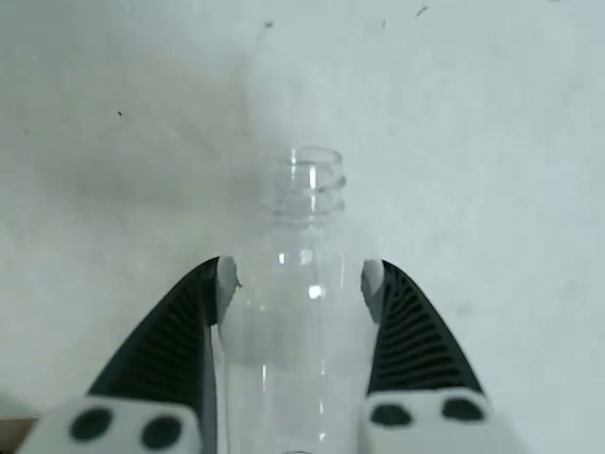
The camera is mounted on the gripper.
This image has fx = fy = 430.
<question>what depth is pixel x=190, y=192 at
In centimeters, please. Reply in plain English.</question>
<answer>It's roughly 14.3cm from the lens.</answer>
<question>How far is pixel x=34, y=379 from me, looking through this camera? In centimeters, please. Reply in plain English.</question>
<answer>The depth is 17.5cm.</answer>
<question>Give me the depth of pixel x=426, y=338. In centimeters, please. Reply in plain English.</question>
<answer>It's roughly 9.9cm from the lens.</answer>
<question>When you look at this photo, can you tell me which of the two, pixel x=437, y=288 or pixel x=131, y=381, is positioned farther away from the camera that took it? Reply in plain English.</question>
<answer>That would be pixel x=437, y=288.</answer>
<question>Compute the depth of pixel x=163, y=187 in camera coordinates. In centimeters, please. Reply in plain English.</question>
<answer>Around 14.2cm.</answer>
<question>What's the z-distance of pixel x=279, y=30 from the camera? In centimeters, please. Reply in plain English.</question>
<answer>It's about 12.4cm away.</answer>
